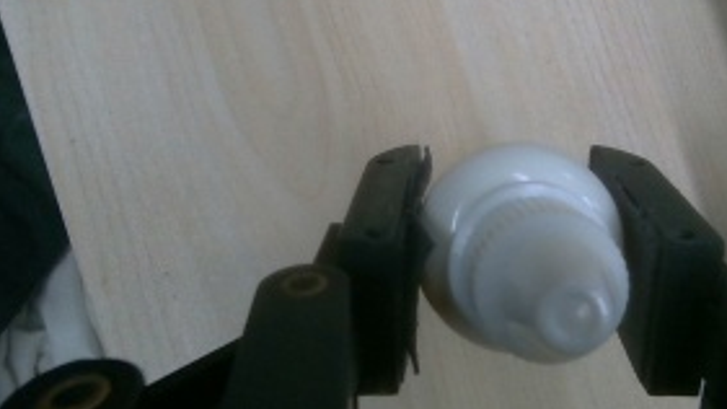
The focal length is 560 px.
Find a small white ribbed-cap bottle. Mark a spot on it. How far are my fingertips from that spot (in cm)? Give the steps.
Where the fingertips would meet: pixel (495, 195), depth: about 11.2 cm
Small white ribbed-cap bottle: pixel (521, 247), depth: about 7.4 cm
Forward = object depth - fingertip depth = 7.4 - 11.2 = -3.8 cm
Right of the fingertips: about 0.0 cm
Down from the fingertips: about 0.4 cm
Distance = sqrt(forward^2 + right^2 + down^2) = sqrt((-3.8)^2 + 0.0^2 + 0.4^2) = 3.8 cm
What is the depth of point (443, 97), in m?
0.14
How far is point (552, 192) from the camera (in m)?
0.08
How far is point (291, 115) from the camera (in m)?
0.14
